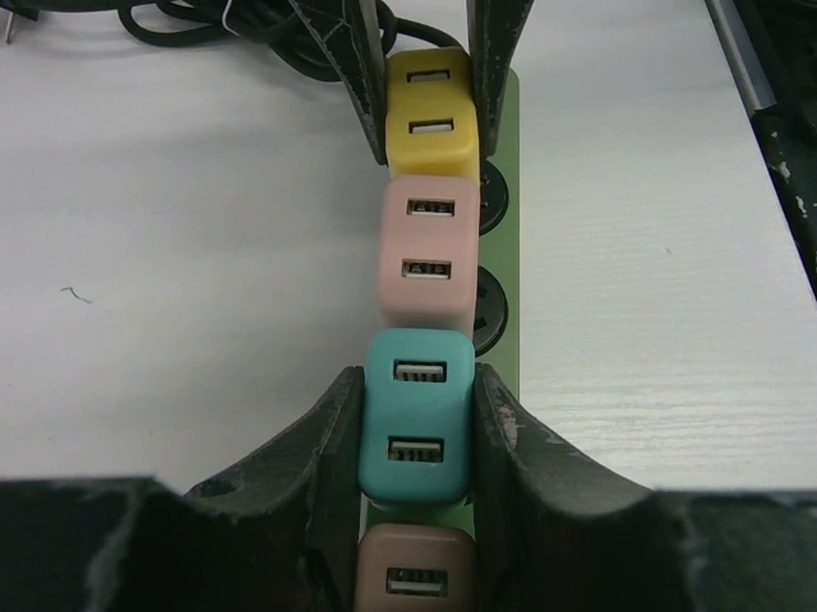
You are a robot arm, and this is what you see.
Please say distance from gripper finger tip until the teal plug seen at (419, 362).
2.1 centimeters
